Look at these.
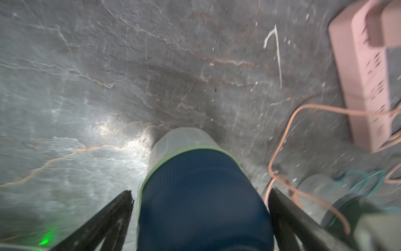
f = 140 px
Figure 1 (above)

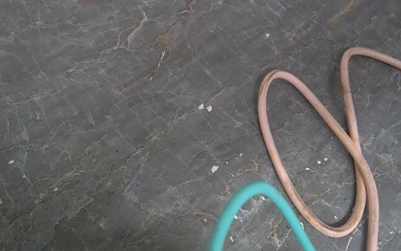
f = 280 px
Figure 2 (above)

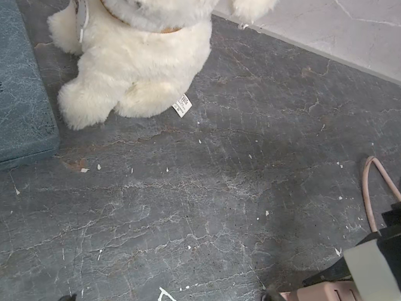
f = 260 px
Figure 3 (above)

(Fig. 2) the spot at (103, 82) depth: 0.240 meters.
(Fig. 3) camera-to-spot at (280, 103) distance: 0.416 meters.
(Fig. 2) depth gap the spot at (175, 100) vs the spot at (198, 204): 0.038 meters.
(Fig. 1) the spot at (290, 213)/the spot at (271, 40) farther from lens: The spot at (271, 40).
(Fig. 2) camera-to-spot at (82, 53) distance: 0.250 meters.
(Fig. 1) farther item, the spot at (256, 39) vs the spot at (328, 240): The spot at (256, 39).
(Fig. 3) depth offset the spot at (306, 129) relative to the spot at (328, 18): -0.084 meters.
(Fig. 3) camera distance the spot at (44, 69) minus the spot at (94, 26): 0.069 meters.
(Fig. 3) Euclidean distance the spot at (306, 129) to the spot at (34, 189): 0.372 meters.
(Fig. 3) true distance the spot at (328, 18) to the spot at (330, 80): 0.102 meters.
